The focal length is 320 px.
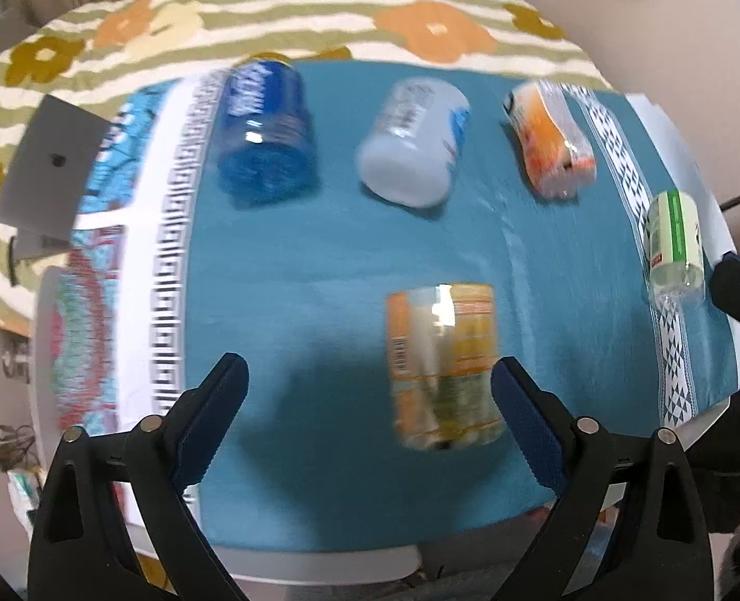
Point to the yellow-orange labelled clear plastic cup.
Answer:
[444, 365]

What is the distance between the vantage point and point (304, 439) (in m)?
0.18

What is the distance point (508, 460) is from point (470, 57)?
0.69m

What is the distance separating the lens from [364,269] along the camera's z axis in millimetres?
200

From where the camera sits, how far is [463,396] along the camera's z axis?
13.4 centimetres

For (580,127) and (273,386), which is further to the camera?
(580,127)

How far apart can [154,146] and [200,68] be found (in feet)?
1.41

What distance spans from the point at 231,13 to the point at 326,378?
0.83 meters

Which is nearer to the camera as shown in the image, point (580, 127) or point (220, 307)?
point (220, 307)

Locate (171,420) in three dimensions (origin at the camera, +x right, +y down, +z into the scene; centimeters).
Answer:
(-5.2, 3.3, 6.9)

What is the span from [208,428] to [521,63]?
30.64 inches

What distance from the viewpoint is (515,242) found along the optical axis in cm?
21.2

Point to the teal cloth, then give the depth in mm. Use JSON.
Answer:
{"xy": [321, 284], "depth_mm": 196}

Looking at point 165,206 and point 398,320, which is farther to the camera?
point 165,206

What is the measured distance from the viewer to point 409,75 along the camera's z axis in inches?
9.50

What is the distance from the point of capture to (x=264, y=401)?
0.18 m

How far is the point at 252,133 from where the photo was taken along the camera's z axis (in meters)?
0.15

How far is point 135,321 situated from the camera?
0.18 metres

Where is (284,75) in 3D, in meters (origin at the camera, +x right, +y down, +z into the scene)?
(-0.057, -0.144, 0.163)
